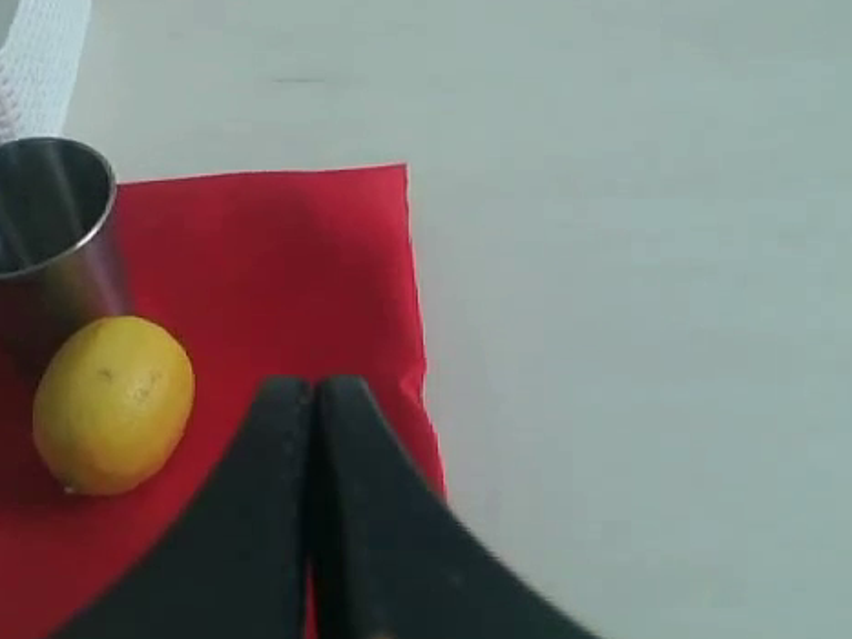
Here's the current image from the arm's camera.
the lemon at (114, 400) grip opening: 2.2 inches
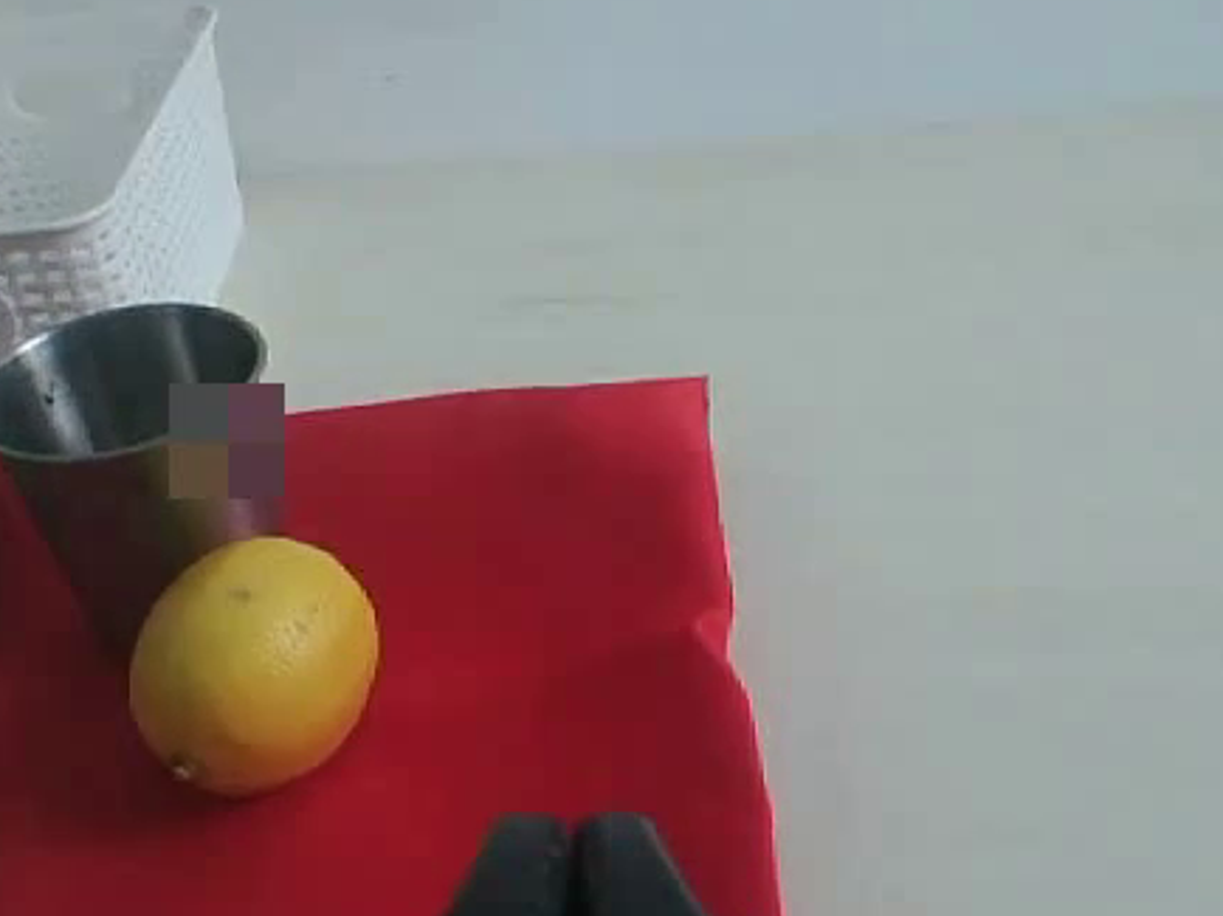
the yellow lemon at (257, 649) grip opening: 2.5 inches
